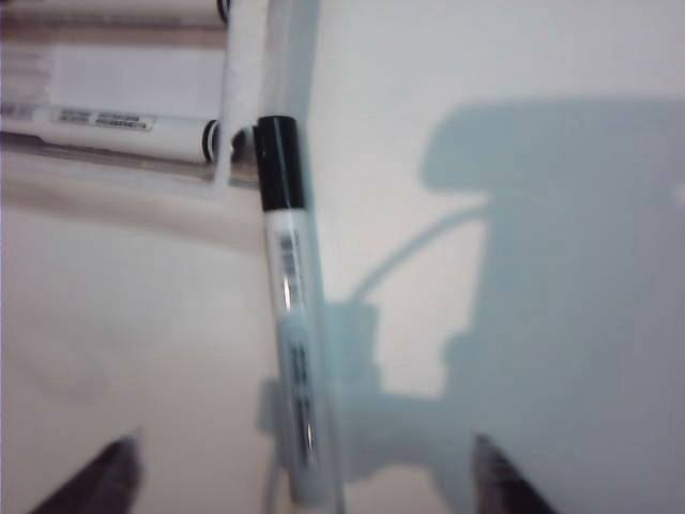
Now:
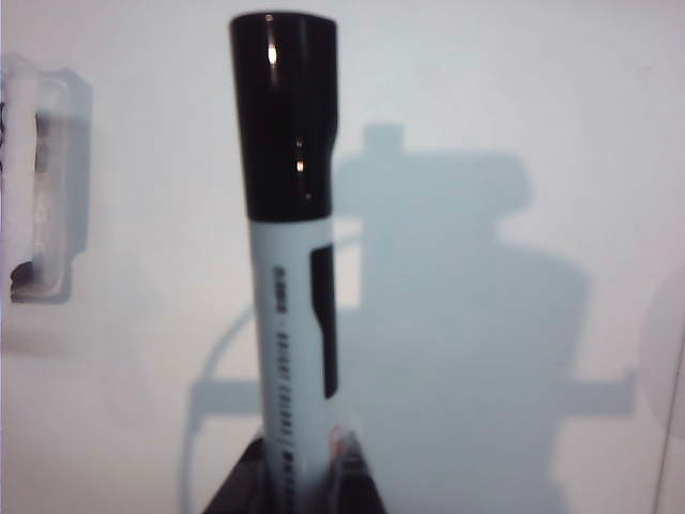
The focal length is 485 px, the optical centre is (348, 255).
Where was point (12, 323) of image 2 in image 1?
[222, 209]
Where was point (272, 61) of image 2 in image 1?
moved
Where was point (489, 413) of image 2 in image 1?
out of view
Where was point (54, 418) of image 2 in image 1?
[256, 322]
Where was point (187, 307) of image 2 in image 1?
[424, 215]
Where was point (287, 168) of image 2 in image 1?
moved
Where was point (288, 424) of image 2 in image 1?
moved
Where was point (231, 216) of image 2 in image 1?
[499, 100]
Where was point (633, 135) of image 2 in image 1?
out of view
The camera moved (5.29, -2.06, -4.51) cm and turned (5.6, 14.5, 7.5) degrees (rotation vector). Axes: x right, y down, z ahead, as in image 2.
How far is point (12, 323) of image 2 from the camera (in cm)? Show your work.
In image 1: (222, 209)
Lens distortion: small
Corrected for the turn = (222, 209) rotated by (-5.6, -14.5, -7.5) degrees = (77, 281)
Shift in x = 77 − 12 = 65 px
Pixels from centre = 77 − 348 = -271 px
Depth = (focal length × move right − pixels from centre × move ahead) / shift = (485 × 5.29 − (-271) × (-4.51)) / 65 = (2565.65 − 1222.21) / 65 = 1343.44 / 65 = 20.7 cm
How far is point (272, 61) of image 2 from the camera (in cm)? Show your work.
In image 1: it moved, so can't triangulate
Estimated depth ≈ 6.3 cm
